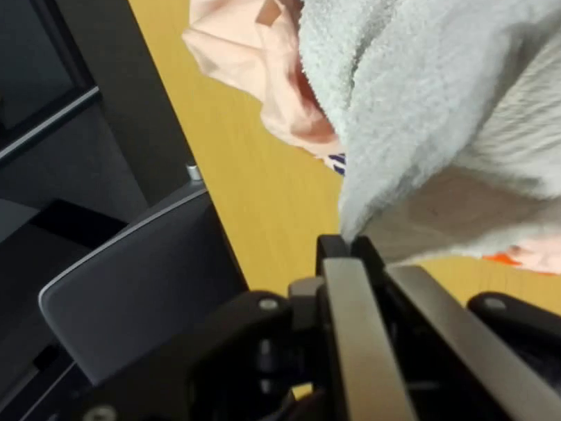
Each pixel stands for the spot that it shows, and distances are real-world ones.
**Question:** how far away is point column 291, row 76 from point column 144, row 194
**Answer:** About 2.49 m apart.

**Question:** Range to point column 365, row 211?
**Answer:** The camera is 0.16 m from point column 365, row 211.

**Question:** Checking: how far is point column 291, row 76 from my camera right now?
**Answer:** Around 0.29 m.

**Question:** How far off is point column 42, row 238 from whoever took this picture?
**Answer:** Close to 3.26 m.

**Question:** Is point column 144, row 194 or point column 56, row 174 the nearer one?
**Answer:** Going with point column 144, row 194.

